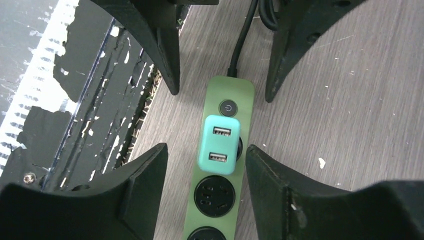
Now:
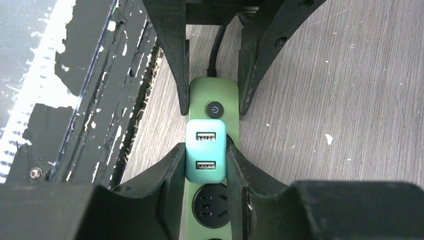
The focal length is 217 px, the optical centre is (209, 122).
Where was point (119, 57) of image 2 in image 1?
[121, 65]
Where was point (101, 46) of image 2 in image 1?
[103, 52]
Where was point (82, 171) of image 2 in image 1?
[77, 178]
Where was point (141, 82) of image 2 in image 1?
[141, 92]
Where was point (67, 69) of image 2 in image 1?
[66, 73]
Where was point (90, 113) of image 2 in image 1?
[88, 120]
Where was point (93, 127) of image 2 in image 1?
[91, 135]
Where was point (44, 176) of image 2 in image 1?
[38, 181]
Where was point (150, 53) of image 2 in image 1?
[152, 63]
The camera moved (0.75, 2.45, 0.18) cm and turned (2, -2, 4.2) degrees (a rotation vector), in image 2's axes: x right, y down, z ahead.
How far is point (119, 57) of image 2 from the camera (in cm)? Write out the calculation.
Match in image 1: (121, 65)
Lens distortion: small
Corrected for the turn = (121, 65) rotated by (-2, 2, -4.2) degrees = (127, 80)
Parallax in y = 80 - 57 = 23 px
Pixels from centre = 80 - 122 = -42 px
Depth = (focal length * move down - pixels from centre * move ahead) / parallax = (217 * 2.45 - (-42) * 0.18) / 23 = (531.65 - (-7.56)) / 23 = 539.21 / 23 = 23.4 cm
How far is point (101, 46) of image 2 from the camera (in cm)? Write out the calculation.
Match in image 1: (103, 52)
Lens distortion: small
Corrected for the turn = (103, 52) rotated by (-2, 2, -4.2) degrees = (109, 69)
Parallax in y = 69 - 46 = 23 px
Pixels from centre = 69 - 122 = -53 px
Depth = (focal length * move down - pixels from centre * move ahead) / parallax = (217 * 2.45 - (-53) * 0.18) / 23 = (531.65 - (-9.54)) / 23 = 541.19 / 23 = 23.5 cm
